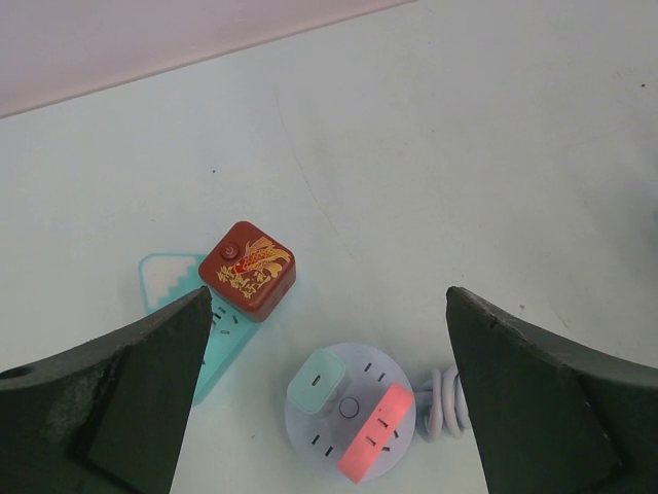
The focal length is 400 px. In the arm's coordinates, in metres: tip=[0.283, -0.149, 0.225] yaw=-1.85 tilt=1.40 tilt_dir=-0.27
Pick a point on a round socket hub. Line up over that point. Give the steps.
Round socket hub: pixel (350, 412)
Where the gripper would land: (353, 390)
Gap right in the picture ≈ -0.003 m
Gap up in the picture ≈ -0.016 m
Picture right, in the arm's axes = (cos(yaw), sin(yaw)) = (cos(-1.85), sin(-1.85)) = (-0.276, -0.961)
Picture up, in the arm's axes = (-sin(yaw), cos(yaw)) = (0.961, -0.276)
Move = gap right · picture right + gap up · picture up = -0.003 · (-0.276, -0.961) + (-0.016) · (0.961, -0.276) = (-0.015, 0.007) m
Target = tip + move = (0.283, -0.149) + (-0.015, 0.007) = (0.268, -0.142) m
Length of the move = √((-0.015)² + 0.007²) = 0.017 m
Lined up already (within 0.02 m)? 0.017 < 0.02, so yes
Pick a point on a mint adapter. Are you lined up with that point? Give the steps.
Mint adapter: pixel (315, 388)
Where the gripper would land: (353, 390)
Gap right in the picture ≈ -0.024 m
Gap up in the picture ≈ -0.006 m
Picture right, in the arm's axes = (cos(yaw), sin(yaw)) = (cos(-1.85), sin(-1.85)) = (-0.276, -0.961)
Picture up, in the arm's axes = (-sin(yaw), cos(yaw)) = (0.961, -0.276)
Move = gap right · picture right + gap up · picture up = -0.024 · (-0.276, -0.961) + (-0.006) · (0.961, -0.276) = (0.001, 0.025) m
Target = tip + move = (0.283, -0.149) + (0.001, 0.025) = (0.284, -0.124) m
Length of the move = √(0.001² + 0.025²) = 0.025 m
Lined up (within 0.02 m)? 0.025 ≥ 0.02, so no
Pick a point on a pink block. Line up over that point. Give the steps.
Pink block: pixel (375, 432)
Where the gripper would land: (353, 390)
Gap right in the picture ≈ 0.015 m
Gap up in the picture ≈ -0.035 m
Picture right, in the arm's axes = (cos(yaw), sin(yaw)) = (cos(-1.85), sin(-1.85)) = (-0.276, -0.961)
Picture up, in the arm's axes = (-sin(yaw), cos(yaw)) = (0.961, -0.276)
Move = gap right · picture right + gap up · picture up = 0.015 · (-0.276, -0.961) + (-0.035) · (0.961, -0.276) = (-0.038, -0.005) m
Target = tip + move = (0.283, -0.149) + (-0.038, -0.005) = (0.245, -0.154) m
Length of the move = √((-0.038)² + (-0.005)²) = 0.038 m
Lined up already (within 0.02 m)? 0.038 ≥ 0.02, so no
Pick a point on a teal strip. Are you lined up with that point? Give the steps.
Teal strip: pixel (170, 283)
Where the gripper would land: (353, 390)
Gap right in the picture ≈ -0.155 m
Gap up in the picture ≈ 0.089 m
Picture right, in the arm's axes = (cos(yaw), sin(yaw)) = (cos(-1.85), sin(-1.85)) = (-0.276, -0.961)
Picture up, in the arm's axes = (-sin(yaw), cos(yaw)) = (0.961, -0.276)
Move = gap right · picture right + gap up · picture up = -0.155 · (-0.276, -0.961) + 0.089 · (0.961, -0.276) = (0.128, 0.124) m
Target = tip + move = (0.283, -0.149) + (0.128, 0.124) = (0.411, -0.025) m
Length of the move = √(0.128² + 0.124²) = 0.178 m
Lined up (within 0.02 m)? 0.178 ≥ 0.02, so no
